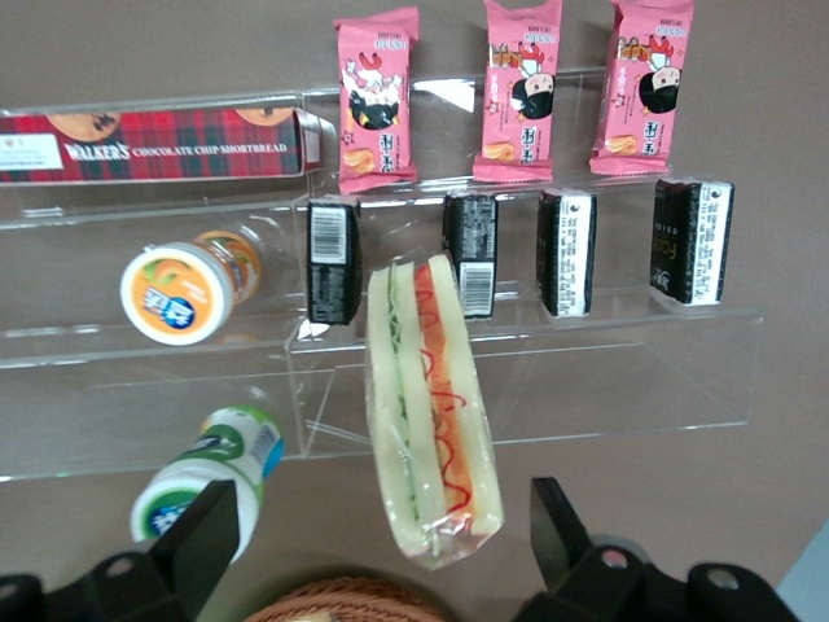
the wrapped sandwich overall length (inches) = 6.0
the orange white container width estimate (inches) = 2.1
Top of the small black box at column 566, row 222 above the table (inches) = 5.6
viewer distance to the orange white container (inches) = 10.5
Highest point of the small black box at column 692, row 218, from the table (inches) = 5.6
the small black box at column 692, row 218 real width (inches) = 1.8
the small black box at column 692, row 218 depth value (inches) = 11.6
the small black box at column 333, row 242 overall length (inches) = 2.9
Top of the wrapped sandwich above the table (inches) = 10.0
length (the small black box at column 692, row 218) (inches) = 2.9
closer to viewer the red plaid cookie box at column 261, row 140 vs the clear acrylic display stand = red plaid cookie box
